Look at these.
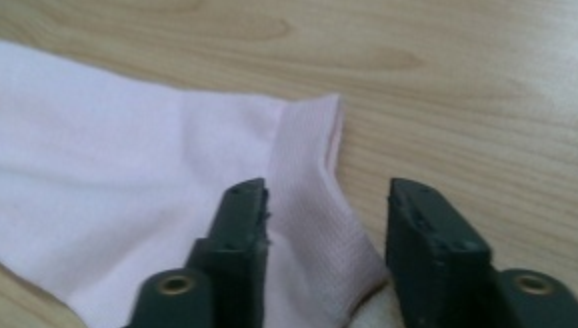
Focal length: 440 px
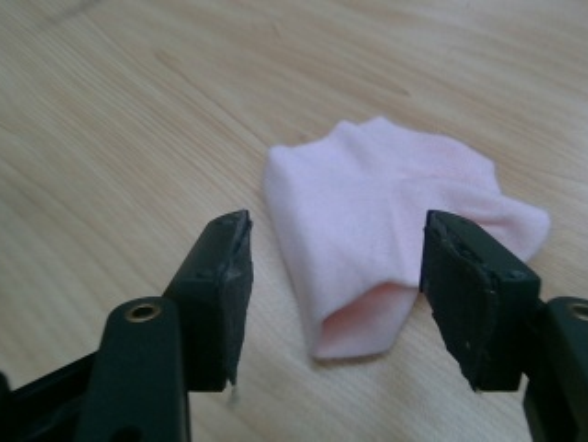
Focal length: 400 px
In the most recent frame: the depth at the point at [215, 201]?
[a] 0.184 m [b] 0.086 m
[a] 0.184 m
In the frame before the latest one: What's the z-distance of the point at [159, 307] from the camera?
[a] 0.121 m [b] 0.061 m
[b] 0.061 m
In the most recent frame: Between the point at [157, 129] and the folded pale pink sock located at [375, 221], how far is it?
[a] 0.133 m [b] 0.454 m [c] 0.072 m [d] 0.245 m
[a] 0.133 m
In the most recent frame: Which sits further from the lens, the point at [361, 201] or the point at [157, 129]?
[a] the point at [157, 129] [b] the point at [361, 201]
[a] the point at [157, 129]
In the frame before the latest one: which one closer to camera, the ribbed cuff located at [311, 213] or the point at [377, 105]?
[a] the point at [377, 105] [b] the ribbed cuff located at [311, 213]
[b] the ribbed cuff located at [311, 213]
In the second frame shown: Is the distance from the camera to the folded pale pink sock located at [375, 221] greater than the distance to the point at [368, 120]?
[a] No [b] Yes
[a] No
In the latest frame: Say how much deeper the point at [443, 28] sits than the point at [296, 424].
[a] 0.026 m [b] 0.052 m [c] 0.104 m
[c] 0.104 m
